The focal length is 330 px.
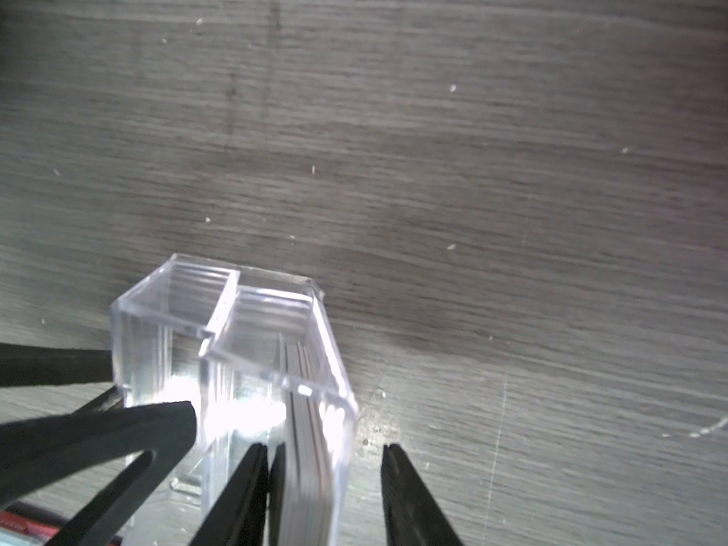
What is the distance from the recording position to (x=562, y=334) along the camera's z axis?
0.391 ft

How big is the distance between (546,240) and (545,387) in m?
0.049

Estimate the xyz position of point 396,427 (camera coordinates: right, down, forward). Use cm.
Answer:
(1.2, 5.6, 13.1)

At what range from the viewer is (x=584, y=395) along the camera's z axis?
0.123m

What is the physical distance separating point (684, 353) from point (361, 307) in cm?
10.5

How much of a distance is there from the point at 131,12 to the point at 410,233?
0.122 metres

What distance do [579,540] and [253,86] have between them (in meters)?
0.196

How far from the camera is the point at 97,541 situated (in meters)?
0.080

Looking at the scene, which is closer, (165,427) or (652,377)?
(165,427)

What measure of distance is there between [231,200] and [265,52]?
0.048 m

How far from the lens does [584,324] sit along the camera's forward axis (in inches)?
4.65

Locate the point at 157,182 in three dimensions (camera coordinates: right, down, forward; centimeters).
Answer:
(-7.9, -3.2, 11.8)

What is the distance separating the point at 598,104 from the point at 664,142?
0.071 feet

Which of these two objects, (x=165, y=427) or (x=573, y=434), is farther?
(x=573, y=434)

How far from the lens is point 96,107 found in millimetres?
114

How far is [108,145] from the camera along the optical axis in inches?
4.58

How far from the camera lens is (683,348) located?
0.385ft

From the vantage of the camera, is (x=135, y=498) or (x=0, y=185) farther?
(x=0, y=185)

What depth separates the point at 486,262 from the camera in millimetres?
116

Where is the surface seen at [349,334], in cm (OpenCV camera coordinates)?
(-0.6, 2.2, 12.4)

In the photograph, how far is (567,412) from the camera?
0.408ft
